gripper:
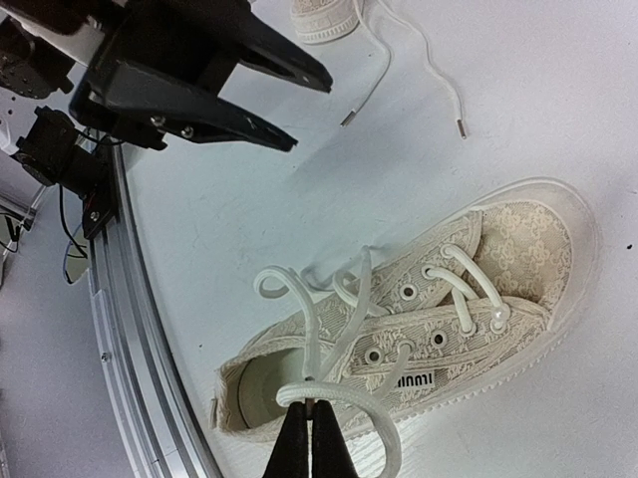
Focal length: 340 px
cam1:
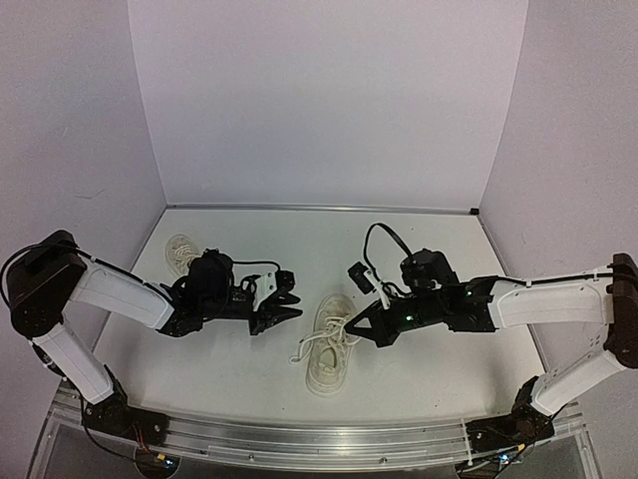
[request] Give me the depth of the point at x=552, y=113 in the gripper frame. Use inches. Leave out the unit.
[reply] 8.5
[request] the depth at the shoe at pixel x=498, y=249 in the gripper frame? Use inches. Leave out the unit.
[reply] 6.8
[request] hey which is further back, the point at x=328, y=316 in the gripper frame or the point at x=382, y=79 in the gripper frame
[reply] point at x=382, y=79 in the gripper frame
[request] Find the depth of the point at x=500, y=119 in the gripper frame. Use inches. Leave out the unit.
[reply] 9.3
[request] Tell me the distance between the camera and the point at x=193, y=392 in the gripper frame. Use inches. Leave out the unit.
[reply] 10.3
